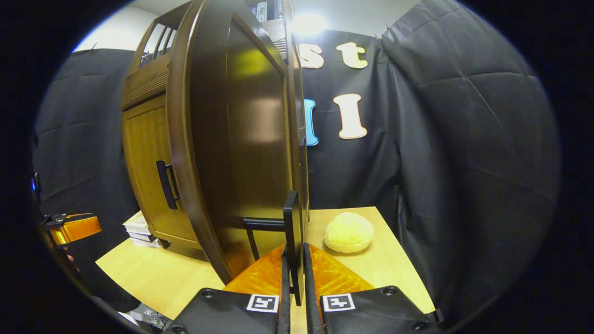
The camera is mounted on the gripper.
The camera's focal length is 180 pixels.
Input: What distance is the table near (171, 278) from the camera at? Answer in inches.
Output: Roughly 13.4 inches from the viewpoint.
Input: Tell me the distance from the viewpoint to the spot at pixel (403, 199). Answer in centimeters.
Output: Around 86.4 centimeters.
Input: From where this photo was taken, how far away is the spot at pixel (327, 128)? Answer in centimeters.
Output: The camera is 89.9 centimeters from the spot at pixel (327, 128).
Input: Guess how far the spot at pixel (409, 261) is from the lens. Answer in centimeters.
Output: That's 39.0 centimeters.
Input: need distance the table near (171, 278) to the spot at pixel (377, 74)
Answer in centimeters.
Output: Just about 143.0 centimeters.
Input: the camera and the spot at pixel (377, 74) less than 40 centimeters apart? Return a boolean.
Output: false
